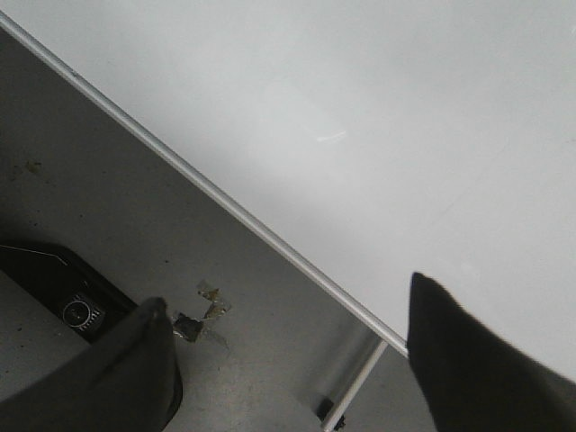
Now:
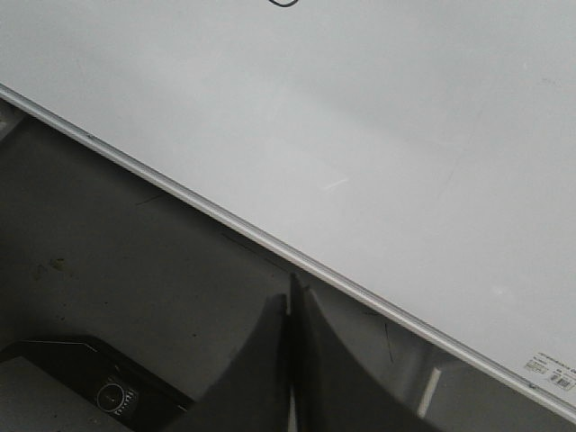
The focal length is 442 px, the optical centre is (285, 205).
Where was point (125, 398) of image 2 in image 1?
[91, 316]
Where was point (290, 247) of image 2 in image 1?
[272, 231]
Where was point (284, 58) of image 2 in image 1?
[300, 47]
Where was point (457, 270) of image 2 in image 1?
hidden
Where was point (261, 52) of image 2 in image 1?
[275, 33]
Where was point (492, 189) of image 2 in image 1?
[488, 230]
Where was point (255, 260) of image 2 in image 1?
hidden
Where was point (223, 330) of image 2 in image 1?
[195, 261]
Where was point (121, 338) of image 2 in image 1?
[93, 253]
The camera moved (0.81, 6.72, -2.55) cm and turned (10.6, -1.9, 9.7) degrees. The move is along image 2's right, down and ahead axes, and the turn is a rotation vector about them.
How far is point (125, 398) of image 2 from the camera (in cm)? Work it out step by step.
Match in image 1: (91, 316)
Lens distortion: small
With the camera's turn undone = (91, 316) rotated by (-10.6, 1.9, -9.7) degrees = (124, 439)
Shift in y = 439 − 398 = 41 px
Pixels from centre = 439 − 205 = 234 px
Depth = (focal length × move down − pixels from centre × move ahead) ÷ shift = (442 × 6.72 − 234 × (-2.55)) ÷ 41 = (2970.24 − (-596.7)) ÷ 41 = 3566.94 ÷ 41 = 87.0 cm
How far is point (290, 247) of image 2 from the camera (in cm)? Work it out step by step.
Match in image 1: (272, 231)
Lens distortion: small
With the camera's turn undone = (272, 231) rotated by (-10.6, 1.9, -9.7) degrees = (298, 315)
Shift in y = 315 − 247 = 68 px
Pixels from centre = 315 − 205 = 110 px
Depth = (focal length × move down − pixels from centre × move ahead) ÷ shift = (442 × 6.72 − 110 × (-2.55)) ÷ 68 = (2970.24 − (-280.5)) ÷ 68 = 3250.74 ÷ 68 = 47.8 cm
